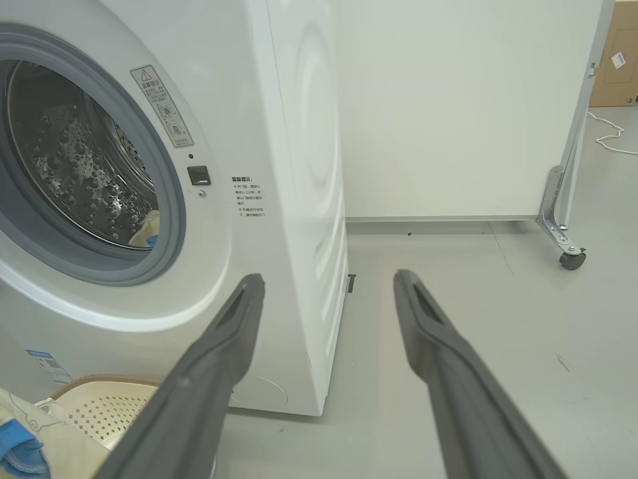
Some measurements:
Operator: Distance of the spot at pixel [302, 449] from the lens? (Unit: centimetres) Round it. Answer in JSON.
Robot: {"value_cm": 56}
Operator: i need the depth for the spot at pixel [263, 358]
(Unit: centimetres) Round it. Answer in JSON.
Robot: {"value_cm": 50}
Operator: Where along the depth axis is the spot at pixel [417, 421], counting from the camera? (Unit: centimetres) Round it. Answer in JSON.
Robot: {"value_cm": 57}
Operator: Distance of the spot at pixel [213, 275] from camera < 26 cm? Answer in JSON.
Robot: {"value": false}
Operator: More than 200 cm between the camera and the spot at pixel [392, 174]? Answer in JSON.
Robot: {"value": false}
